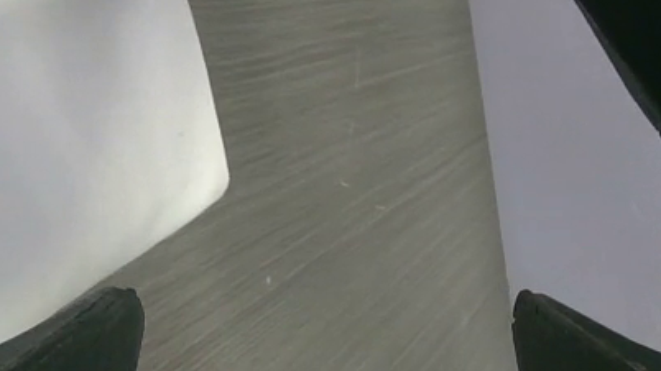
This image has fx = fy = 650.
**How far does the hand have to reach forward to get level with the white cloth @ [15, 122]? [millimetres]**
70 mm

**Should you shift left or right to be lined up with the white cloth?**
Left

